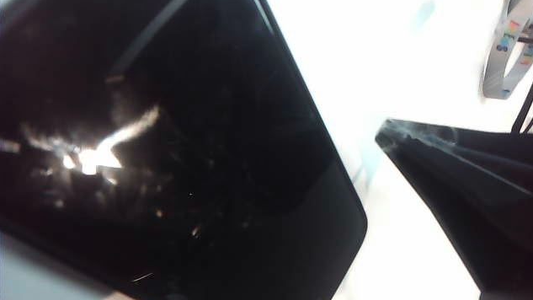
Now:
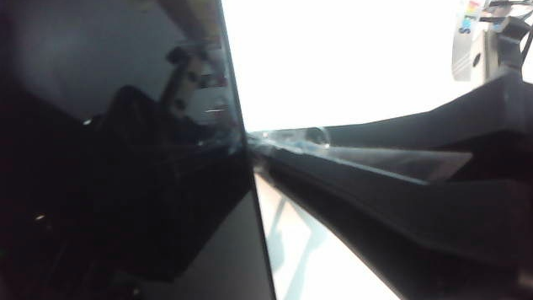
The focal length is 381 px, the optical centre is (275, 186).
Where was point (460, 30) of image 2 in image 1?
[497, 47]
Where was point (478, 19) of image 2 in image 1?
[517, 39]
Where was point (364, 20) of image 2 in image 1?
[413, 22]
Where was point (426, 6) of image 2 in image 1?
[468, 19]
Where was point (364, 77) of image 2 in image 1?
[404, 77]
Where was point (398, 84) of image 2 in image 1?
[433, 90]
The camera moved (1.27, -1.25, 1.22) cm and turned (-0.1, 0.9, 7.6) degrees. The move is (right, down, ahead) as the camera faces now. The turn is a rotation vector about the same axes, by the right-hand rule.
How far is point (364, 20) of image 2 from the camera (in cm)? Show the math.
Same point in image 1: (413, 22)
Lens distortion: small
With the camera's turn undone = (413, 22) rotated by (0.1, -0.9, -7.6) degrees = (384, 6)
Parallax in x = 384 - 364 = 20 px
Pixels from centre = 384 - 275 = 109 px
Depth = (focal length * move right - pixels from centre * move ahead) / parallax = (381 * 1.27 - 109 * 1.22) / 20 = (483.87 - 132.98) / 20 = 350.89 / 20 = 17.5 cm
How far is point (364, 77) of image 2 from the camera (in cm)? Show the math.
Same point in image 1: (404, 77)
Lens distortion: small
With the camera's turn undone = (404, 77) rotated by (0.1, -0.9, -7.6) degrees = (382, 61)
Parallax in x = 382 - 364 = 18 px
Pixels from centre = 382 - 275 = 107 px
Depth = (focal length * move right - pixels from centre * move ahead) / parallax = (381 * 1.27 - 107 * 1.22) / 18 = (483.87 - 130.54) / 18 = 353.33 / 18 = 19.6 cm
